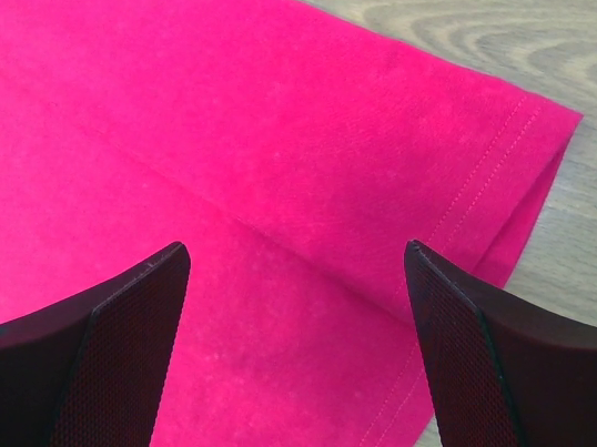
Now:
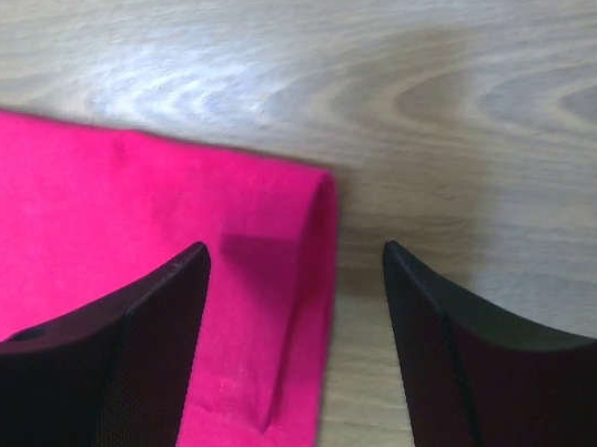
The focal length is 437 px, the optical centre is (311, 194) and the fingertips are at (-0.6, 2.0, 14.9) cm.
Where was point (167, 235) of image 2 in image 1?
[405, 136]
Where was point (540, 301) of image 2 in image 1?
out of view
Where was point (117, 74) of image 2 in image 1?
out of view
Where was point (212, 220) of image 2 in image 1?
[452, 131]
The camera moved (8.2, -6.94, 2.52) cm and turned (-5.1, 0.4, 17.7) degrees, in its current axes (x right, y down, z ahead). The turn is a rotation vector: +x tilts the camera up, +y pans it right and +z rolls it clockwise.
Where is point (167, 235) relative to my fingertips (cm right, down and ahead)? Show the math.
Same point in image 1: (405, 136)
Lens distortion: small
Corrected for the turn = (405, 136) rotated by (5.1, -0.4, -17.7) degrees = (375, 71)
Parallax in x = 375 - 167 = 208 px
Pixels from centre = 375 - 311 = 64 px
Depth = (focal length · move right - pixels from centre · move ahead) / parallax = (437 · 8.2 - 64 · 2.52) / 208 = (3583.4 - 161.28) / 208 = 3422.12 / 208 = 16.5 cm
Right of the camera = (x - centre x) · depth / focal length = (167 - 311) · 16.5 / 437 = -5.4 cm
Down from the camera = (y - centre y) · depth / focal length = (235 - 194) · 16.5 / 437 = 1.5 cm
From the fingertips = (right, down, depth) - fingertips = (-5.4, 1.5, 16.5) - (-0.6, 2.0, 14.9) = (-4.8, -0.5, 1.6) cm
Would the fingertips close on that exact spot? maybe
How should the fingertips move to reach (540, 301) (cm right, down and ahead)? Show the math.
Same point in image 1: out of view, so can't triangulate
Estimated depth ≈ 14.5 cm
Right of the camera = (x - centre x) · depth / focal length = (540 - 311) · 14.5 / 437 = 7.6 cm
Down from the camera = (y - centre y) · depth / focal length = (301 - 194) · 14.5 / 437 = 3.6 cm
From the fingertips = (right, down, depth) - fingertips = (7.6, 3.6, 14.5) - (-0.6, 2.0, 14.9) = (8.2, 1.6, -0.4) cm
Would the fingertips close on that exact spot? no
